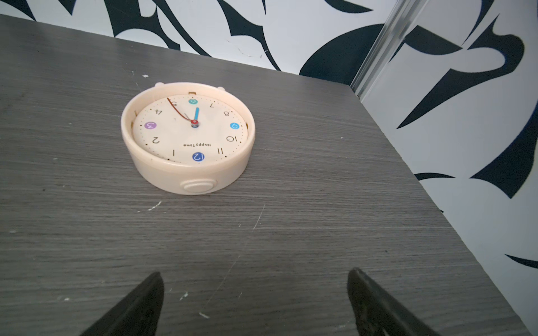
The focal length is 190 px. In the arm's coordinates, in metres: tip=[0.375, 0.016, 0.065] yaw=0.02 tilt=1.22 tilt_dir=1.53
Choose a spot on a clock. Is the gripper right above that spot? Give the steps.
Clock: at (189, 128)
Spot straight below the gripper: (246, 298)
Offset right in the image ≈ -0.065 m
Offset up in the image ≈ 0.121 m
Image right, in the arm's axes = (cos(yaw), sin(yaw)) = (cos(0.02), sin(0.02)) = (1.000, 0.020)
Image up, in the arm's axes = (-sin(yaw), cos(yaw)) = (-0.020, 1.000)
Move = offset right × image right + offset up × image up = -0.065 × (1.000, 0.020) + 0.121 × (-0.020, 1.000) = (-0.067, 0.120) m
Goal = tip + move = (0.375, 0.016) + (-0.067, 0.120) = (0.308, 0.136) m
Length of the move = √((-0.067)² + 0.120²) = 0.137 m
Lined up (within 0.02 m)? 0.137 ≥ 0.02, so no
